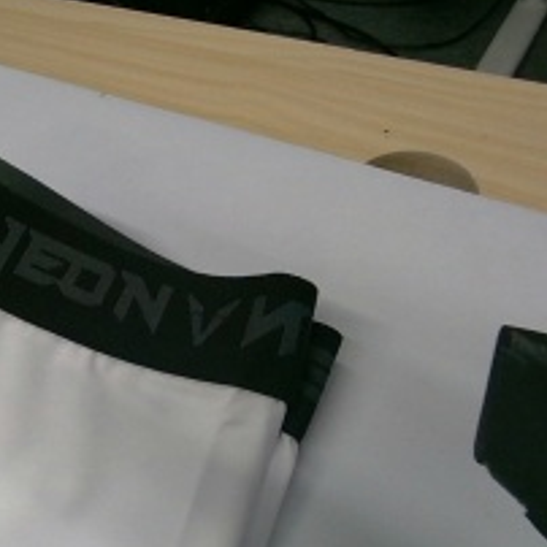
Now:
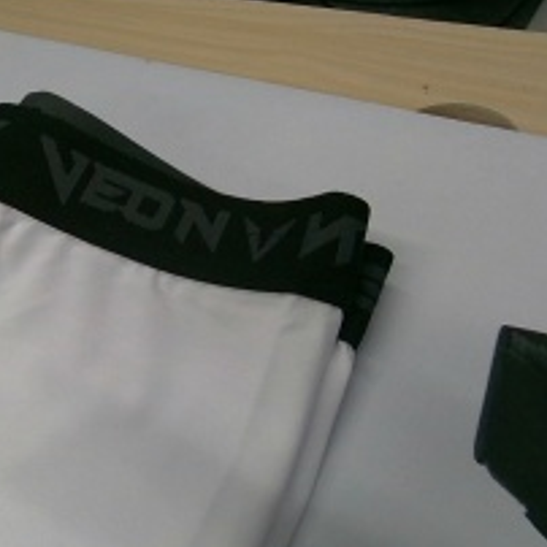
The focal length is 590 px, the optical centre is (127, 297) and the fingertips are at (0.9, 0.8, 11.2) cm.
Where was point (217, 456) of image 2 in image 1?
out of view
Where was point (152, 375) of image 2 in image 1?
[88, 467]
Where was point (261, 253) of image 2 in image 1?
[203, 336]
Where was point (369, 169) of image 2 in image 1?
[321, 230]
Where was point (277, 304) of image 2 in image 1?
[218, 396]
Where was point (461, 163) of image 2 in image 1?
[416, 229]
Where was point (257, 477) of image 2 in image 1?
out of view
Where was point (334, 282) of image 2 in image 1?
[277, 374]
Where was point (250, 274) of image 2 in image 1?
[191, 361]
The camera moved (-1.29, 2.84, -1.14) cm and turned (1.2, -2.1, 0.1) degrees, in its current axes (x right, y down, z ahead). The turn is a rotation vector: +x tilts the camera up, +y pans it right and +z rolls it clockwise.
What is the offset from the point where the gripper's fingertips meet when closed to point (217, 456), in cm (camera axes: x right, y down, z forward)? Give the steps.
Match in image 1: out of view, so can't triangulate
Estimated depth: about 16.8 cm
Right of the camera = (x - centre x) * depth / focal length = (217 - 127) * 16.8 / 590 = 2.6 cm
Down from the camera = (y - centre y) * depth / focal length = (456 - 297) * 16.8 / 590 = 4.5 cm
Offset = (right, down, depth) - fingertips = (2.6, 4.5, 16.8) - (0.9, 0.8, 11.2) = (1.7, 3.7, 5.6) cm
Is that point where the fingertips would close? no
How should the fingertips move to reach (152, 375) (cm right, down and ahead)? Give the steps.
Match in image 1: (88, 467)
Lens distortion: small
Corrected for the turn = (88, 467) rotated by (-1.2, 2.1, -0.1) degrees = (110, 480)
Parallax in y = 480 - 375 = 105 px
Pixels from centre = 480 - 297 = 183 px
Depth = (focal length * move down - pixels from centre * move ahead) / parallax = (590 * 2.84 - 183 * (-1.14)) / 105 = (1675.6 - (-208.62)) / 105 = 1884.22 / 105 = 17.9 cm
Right of the camera = (x - centre x) * depth / focal length = (152 - 127) * 17.9 / 590 = 0.8 cm
Down from the camera = (y - centre y) * depth / focal length = (375 - 297) * 17.9 / 590 = 2.4 cm
Offset = (right, down, depth) - fingertips = (0.8, 2.4, 17.9) - (0.9, 0.8, 11.2) = (-0.1, 1.6, 6.7) cm
Is that point where the fingertips would close? no
